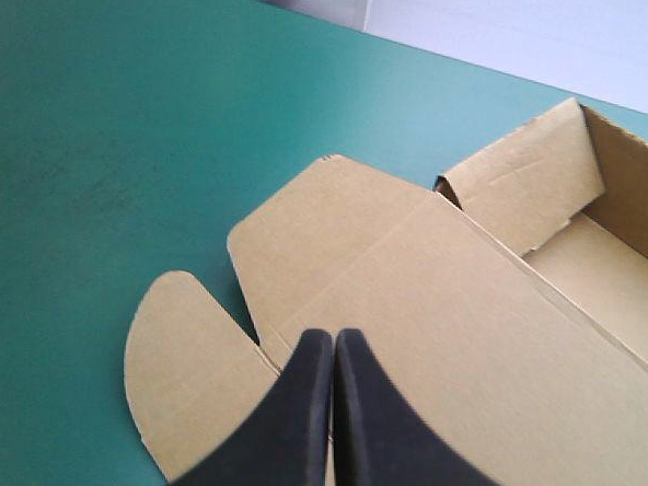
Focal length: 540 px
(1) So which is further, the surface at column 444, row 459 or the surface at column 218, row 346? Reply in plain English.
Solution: Ranking the surface at column 444, row 459 and the surface at column 218, row 346 by depth, the farther comes out as the surface at column 218, row 346.
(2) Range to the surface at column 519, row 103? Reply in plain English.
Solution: Seen from the camera, the surface at column 519, row 103 lies at a depth of 66.5 cm.
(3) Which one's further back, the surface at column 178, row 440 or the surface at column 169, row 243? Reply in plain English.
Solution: Of the two, the surface at column 178, row 440 and the surface at column 169, row 243, the farther is the surface at column 169, row 243.
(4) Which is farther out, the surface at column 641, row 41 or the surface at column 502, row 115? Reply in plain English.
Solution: Of the two, the surface at column 641, row 41 and the surface at column 502, row 115, the farther is the surface at column 641, row 41.
